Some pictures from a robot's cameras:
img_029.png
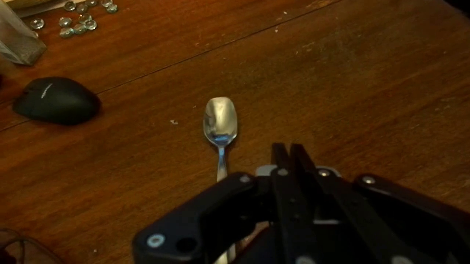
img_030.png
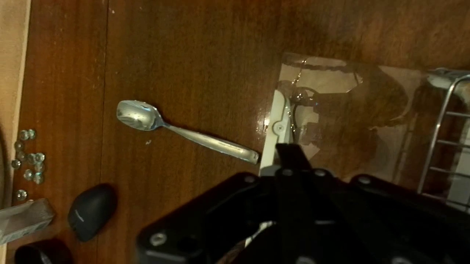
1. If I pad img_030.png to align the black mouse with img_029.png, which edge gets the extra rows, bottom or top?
bottom
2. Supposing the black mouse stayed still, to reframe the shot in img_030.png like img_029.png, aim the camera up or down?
down
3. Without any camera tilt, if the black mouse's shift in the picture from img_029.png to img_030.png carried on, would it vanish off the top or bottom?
bottom
